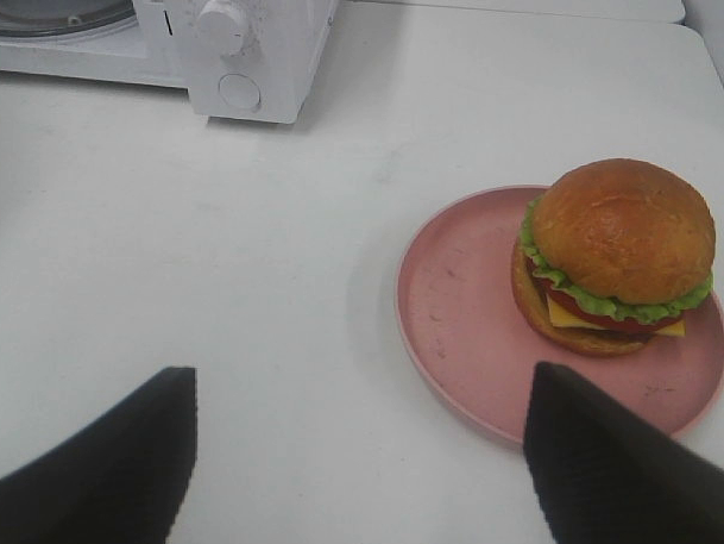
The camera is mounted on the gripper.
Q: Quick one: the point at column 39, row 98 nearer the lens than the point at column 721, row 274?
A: no
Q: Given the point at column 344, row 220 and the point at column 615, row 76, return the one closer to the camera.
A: the point at column 344, row 220
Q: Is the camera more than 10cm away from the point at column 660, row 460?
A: no
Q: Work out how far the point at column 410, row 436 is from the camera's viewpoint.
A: approx. 36.8cm
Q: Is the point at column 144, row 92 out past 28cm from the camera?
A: yes
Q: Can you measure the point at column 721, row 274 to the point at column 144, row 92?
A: approx. 51.5cm
